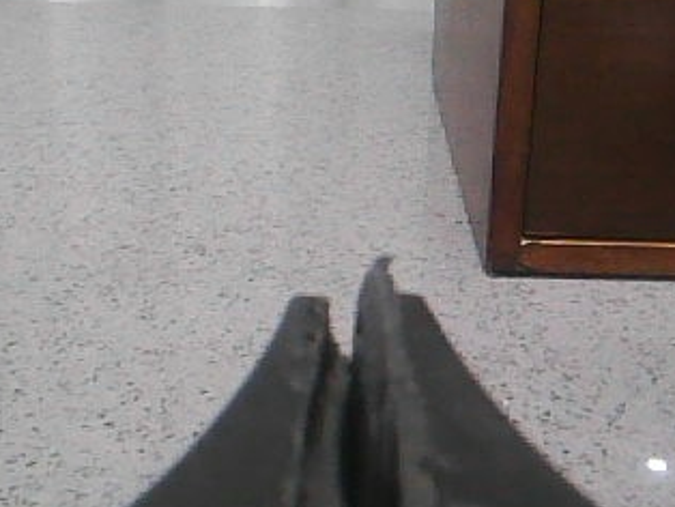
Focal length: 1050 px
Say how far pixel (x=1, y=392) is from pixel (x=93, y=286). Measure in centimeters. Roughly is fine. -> Roughly 7 centimeters
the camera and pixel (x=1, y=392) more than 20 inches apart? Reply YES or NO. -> NO
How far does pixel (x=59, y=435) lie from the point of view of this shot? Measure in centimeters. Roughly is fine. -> Roughly 29 centimeters
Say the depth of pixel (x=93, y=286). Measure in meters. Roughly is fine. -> Roughly 0.37 meters
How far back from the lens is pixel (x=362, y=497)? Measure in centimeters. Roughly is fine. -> Roughly 10 centimeters
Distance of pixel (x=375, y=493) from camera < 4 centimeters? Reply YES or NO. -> NO
